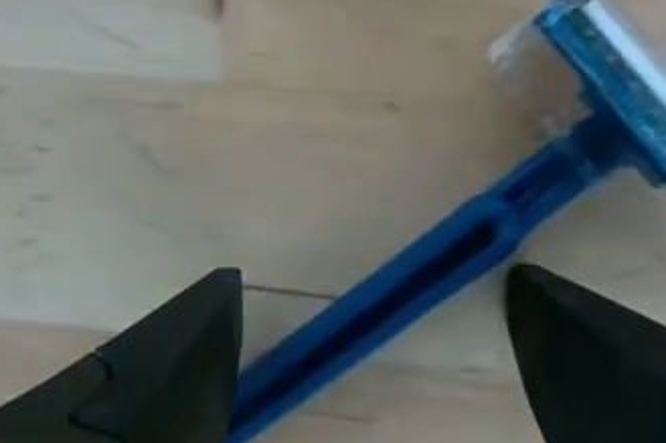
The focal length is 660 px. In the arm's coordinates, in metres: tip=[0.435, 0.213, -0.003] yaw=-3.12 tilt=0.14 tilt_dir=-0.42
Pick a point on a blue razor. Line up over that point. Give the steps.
Blue razor: pixel (533, 215)
Going straight down, the gripper lands at: (390, 303)
Offset right in the picture ≈ 0.021 m
Offset up in the picture ≈ 0.018 m
Picture right, in the arm's axes = (cos(yaw), sin(yaw)) = (cos(-3.12), sin(-3.12)) = (-1.000, -0.022)
Picture up, in the arm's axes = (-sin(yaw), cos(yaw)) = (0.022, -1.000)
Move = offset right * picture right + offset up * picture up = 0.021 * (-1.000, -0.022) + 0.018 * (0.022, -1.000) = (-0.021, -0.018) m
Goal = tip + move = (0.435, 0.213) + (-0.021, -0.018) = (0.414, 0.195) m
Length of the move = sqrt((-0.021)^2 + (-0.018)^2) = 0.028 m
Lined up before the move (within 0.02 m)? 0.028 >= 0.02, so no
